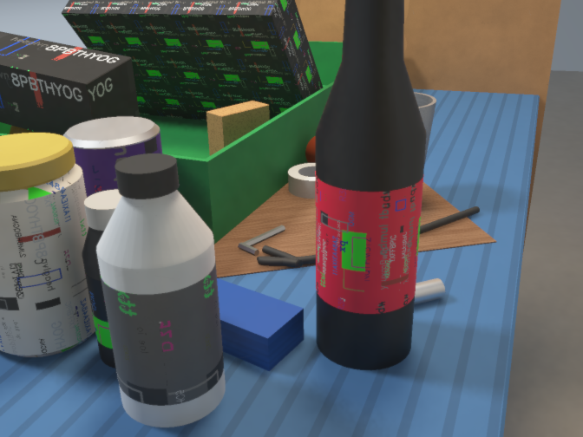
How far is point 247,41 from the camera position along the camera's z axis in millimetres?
701

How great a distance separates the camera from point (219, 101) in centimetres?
82.8

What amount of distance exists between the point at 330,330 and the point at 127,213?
0.480 feet

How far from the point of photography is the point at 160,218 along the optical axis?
29.5 cm

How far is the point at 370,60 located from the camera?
312 mm

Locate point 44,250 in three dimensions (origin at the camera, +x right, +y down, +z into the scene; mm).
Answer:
(-145, 19, 357)

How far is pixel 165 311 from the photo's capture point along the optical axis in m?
0.302

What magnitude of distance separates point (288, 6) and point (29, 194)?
1.427 feet

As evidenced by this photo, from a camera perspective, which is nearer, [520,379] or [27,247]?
[27,247]

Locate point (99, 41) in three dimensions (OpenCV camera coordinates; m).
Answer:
(-0.249, -0.230, 0.789)

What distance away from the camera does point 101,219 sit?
0.341 m

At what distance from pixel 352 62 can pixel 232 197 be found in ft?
0.819

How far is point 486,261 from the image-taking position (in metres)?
0.495

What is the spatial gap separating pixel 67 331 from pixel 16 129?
37.0 cm

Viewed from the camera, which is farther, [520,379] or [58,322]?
[520,379]

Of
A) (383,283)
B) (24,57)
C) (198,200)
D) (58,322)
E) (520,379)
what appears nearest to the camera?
(383,283)

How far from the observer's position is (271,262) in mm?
487

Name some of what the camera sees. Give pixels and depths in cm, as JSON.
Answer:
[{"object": "bottle", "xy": [161, 297], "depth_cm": 29.8}, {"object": "jar", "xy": [25, 240], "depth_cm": 35.0}]
